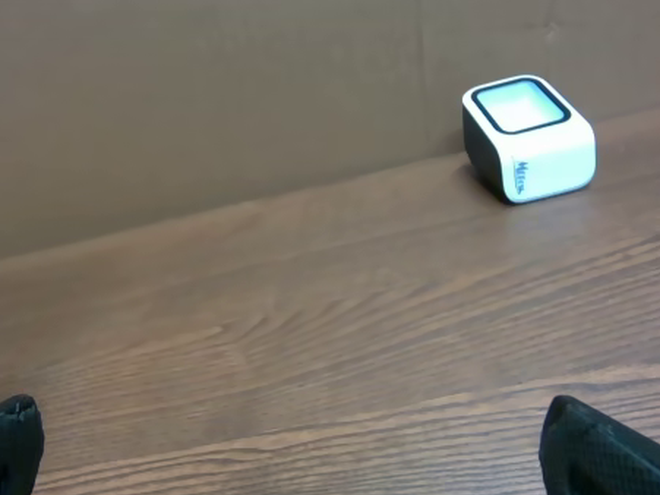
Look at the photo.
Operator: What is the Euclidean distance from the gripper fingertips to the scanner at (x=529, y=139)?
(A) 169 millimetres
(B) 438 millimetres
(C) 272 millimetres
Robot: B
